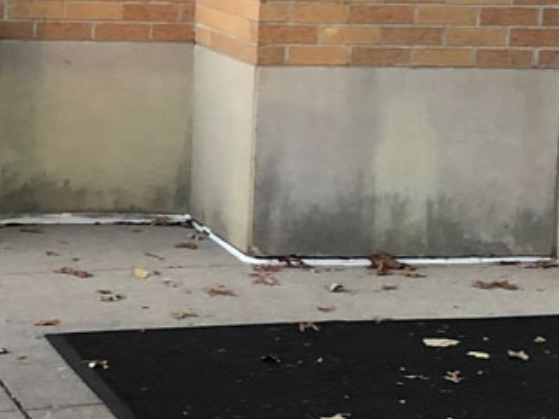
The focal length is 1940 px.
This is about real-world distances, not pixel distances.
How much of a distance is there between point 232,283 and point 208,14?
52.6 inches

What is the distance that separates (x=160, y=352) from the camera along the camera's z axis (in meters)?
6.45

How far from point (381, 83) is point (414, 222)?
1.92 ft

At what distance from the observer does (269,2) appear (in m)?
7.58

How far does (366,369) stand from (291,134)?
163cm

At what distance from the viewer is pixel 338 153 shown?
7.79 meters

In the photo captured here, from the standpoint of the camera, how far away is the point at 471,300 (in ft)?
24.1

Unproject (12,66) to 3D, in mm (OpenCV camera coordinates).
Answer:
(-1138, -611, 8232)

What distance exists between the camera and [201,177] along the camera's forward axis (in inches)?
330

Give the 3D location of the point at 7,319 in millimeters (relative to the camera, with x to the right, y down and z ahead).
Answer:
(-957, 389, 6798)

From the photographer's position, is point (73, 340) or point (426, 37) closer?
point (73, 340)

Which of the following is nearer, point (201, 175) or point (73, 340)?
point (73, 340)

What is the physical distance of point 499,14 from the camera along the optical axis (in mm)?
7822

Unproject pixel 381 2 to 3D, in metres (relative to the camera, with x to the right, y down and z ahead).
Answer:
(0.40, -0.82, 7.70)

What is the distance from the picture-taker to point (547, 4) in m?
7.86

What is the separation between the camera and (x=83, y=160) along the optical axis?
8392 mm

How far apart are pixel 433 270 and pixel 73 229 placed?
62.8 inches

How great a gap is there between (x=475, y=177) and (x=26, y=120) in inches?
75.8

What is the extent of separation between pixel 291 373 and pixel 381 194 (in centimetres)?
175

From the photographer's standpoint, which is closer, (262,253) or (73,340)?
(73,340)

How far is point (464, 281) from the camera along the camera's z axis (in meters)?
7.64
